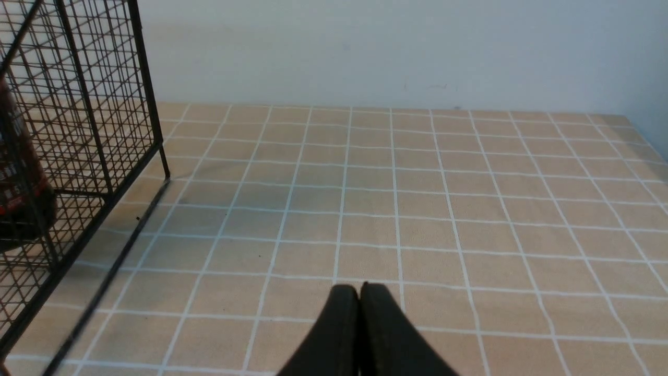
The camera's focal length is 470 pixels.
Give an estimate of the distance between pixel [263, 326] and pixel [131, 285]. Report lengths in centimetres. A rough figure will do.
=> 11 centimetres
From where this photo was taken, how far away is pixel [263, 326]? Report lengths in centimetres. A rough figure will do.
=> 32 centimetres
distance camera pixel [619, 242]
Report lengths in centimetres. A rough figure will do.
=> 40 centimetres
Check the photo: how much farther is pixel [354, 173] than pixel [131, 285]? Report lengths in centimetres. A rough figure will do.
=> 13 centimetres
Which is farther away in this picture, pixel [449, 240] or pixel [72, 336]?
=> pixel [449, 240]
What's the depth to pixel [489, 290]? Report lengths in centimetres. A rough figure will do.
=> 35 centimetres
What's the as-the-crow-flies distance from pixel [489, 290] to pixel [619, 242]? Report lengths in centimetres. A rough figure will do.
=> 14 centimetres
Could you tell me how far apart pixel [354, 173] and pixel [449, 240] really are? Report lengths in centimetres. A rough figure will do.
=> 13 centimetres
